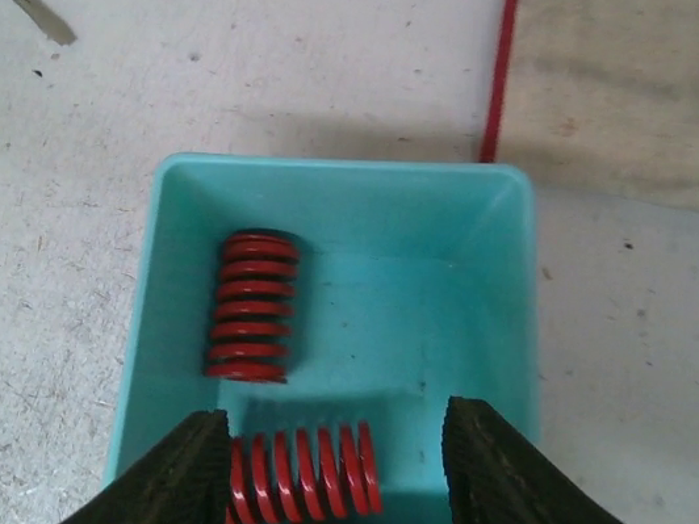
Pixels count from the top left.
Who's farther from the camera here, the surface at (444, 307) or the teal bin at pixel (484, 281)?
the surface at (444, 307)
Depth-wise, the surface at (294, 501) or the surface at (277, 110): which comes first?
the surface at (294, 501)
